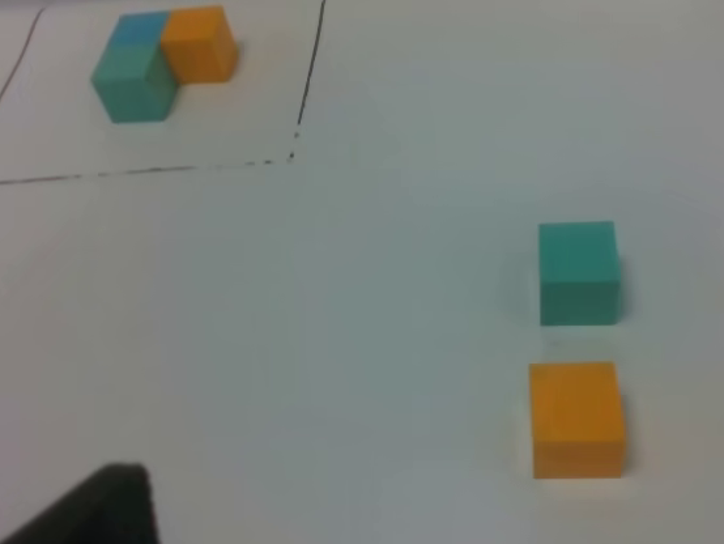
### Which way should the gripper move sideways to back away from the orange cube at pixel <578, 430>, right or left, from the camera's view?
Left

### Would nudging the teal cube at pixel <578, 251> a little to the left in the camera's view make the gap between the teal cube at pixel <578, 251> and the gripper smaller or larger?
Smaller

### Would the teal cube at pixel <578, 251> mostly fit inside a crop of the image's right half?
Yes

